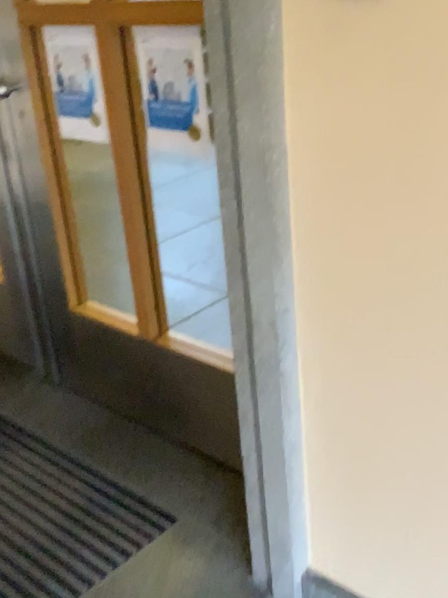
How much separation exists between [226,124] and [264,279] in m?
0.30

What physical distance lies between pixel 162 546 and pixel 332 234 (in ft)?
3.24

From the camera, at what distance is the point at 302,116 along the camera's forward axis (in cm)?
133

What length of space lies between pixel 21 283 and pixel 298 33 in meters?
1.57

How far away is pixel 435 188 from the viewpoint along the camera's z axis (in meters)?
1.22

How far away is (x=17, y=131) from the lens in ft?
7.67

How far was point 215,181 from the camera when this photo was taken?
1476mm

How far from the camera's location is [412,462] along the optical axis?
56.9 inches

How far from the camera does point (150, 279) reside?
7.13 feet

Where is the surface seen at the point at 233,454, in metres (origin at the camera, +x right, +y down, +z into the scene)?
(0.03, 0.42, 2.19)

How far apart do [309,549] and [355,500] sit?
0.20 meters

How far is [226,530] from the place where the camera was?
2019mm

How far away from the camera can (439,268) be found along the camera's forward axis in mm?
1265

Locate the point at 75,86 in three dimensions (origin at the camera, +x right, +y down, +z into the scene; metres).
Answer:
(-0.39, -0.56, 2.10)

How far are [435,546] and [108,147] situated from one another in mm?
1238

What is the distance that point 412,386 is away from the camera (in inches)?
54.4

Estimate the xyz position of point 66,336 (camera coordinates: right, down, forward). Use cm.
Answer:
(-52, 13, 266)

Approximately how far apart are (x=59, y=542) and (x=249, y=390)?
74 centimetres
